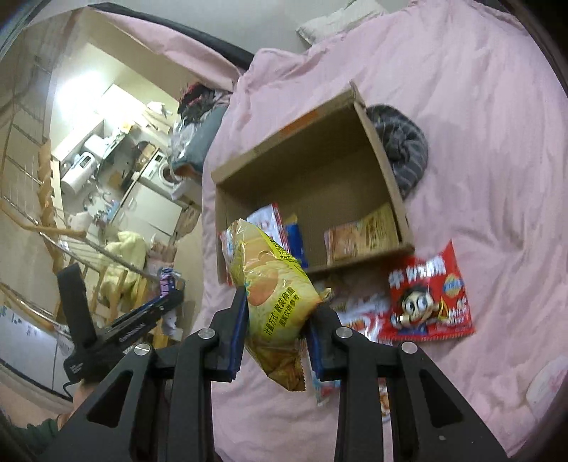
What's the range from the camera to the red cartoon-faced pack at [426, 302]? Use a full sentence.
The camera sees the red cartoon-faced pack at [426, 302] at a depth of 159 millimeters.
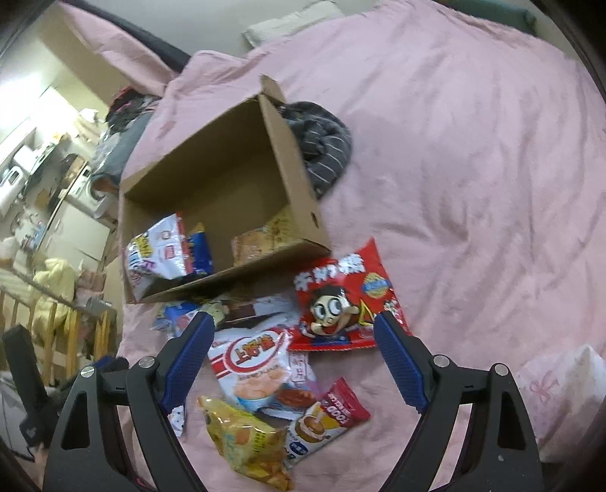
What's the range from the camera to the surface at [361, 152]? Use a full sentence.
The camera sees the surface at [361, 152] at a depth of 295 millimeters.
